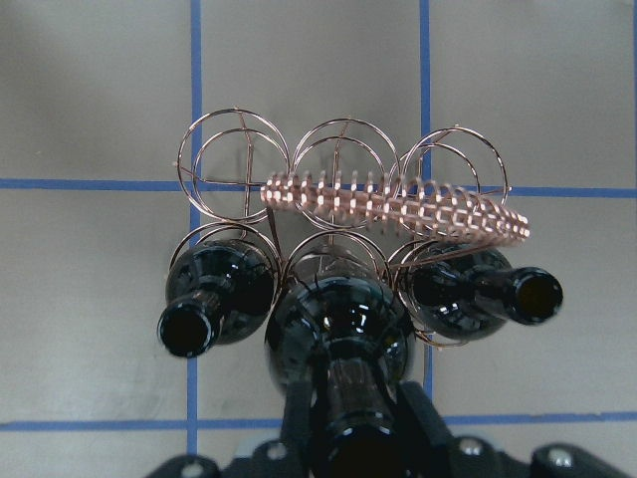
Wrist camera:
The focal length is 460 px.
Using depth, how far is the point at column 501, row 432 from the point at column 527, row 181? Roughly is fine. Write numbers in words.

Two hundred sixty-one millimetres

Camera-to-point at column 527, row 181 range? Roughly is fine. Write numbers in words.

Four hundred eighty millimetres

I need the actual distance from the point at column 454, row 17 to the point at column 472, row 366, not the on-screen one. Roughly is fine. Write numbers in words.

Three hundred sixty-three millimetres

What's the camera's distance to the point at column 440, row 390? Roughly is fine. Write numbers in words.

Four hundred sixty-nine millimetres

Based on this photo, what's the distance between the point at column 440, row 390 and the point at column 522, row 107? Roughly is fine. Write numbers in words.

Three hundred seven millimetres

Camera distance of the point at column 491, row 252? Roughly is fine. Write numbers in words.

Three hundred twenty-four millimetres

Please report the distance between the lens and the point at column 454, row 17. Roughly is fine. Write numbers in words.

Four hundred eighty millimetres

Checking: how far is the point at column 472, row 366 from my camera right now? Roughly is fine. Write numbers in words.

Four hundred seventy-two millimetres

